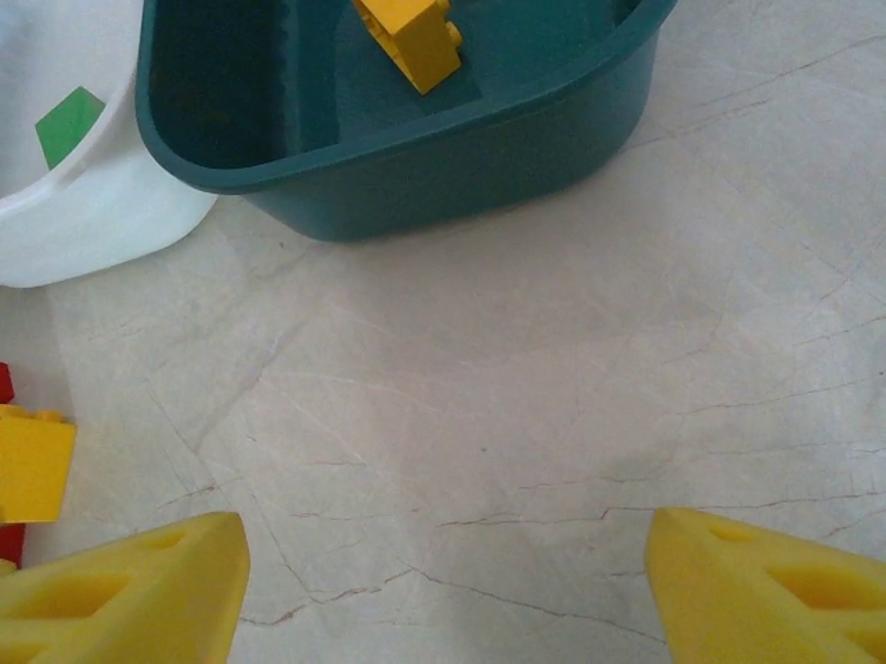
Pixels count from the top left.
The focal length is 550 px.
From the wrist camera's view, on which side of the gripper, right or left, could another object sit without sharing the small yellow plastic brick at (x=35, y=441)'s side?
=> Right
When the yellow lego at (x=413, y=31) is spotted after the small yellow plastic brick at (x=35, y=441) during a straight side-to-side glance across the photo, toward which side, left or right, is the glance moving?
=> Right
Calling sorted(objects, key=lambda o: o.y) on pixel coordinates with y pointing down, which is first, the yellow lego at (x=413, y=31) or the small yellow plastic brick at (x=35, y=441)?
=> The yellow lego
